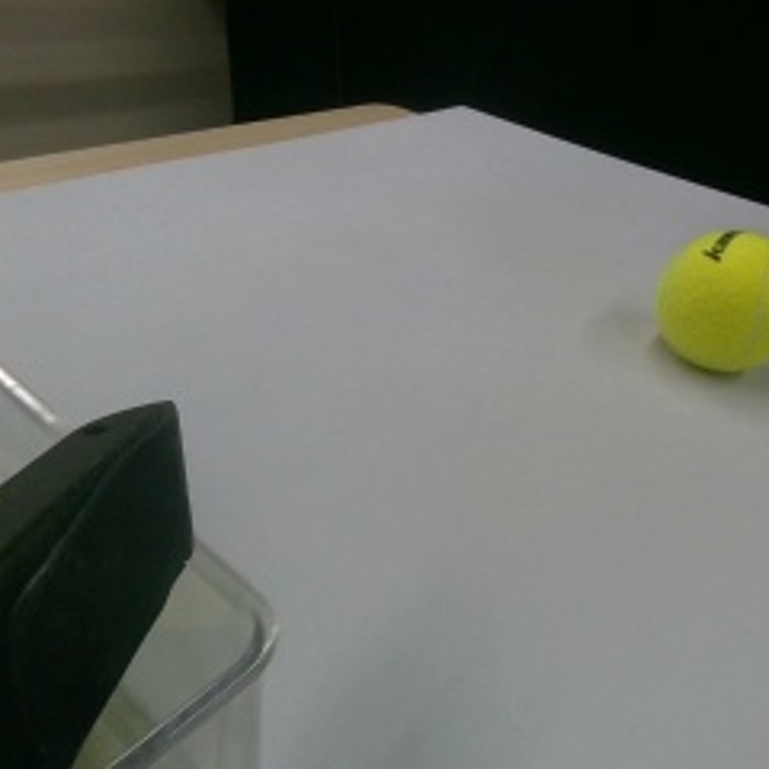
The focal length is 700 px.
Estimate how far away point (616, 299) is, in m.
0.391
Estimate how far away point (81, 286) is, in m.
0.316
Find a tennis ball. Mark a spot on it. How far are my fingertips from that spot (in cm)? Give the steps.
Where the fingertips would meet: pixel (498, 431), depth: about 11.4 cm
Tennis ball: pixel (735, 289), depth: about 30.0 cm
Ahead = object depth - fingertip depth = 30.0 - 11.4 = 18.6 cm
Right of the fingertips: about 11.8 cm
Down from the fingertips: about -4.9 cm
Distance = sqrt(ahead^2 + right^2 + down^2) = sqrt(18.6^2 + 11.8^2 + (-4.9)^2) = 22.6 cm
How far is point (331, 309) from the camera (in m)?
0.335
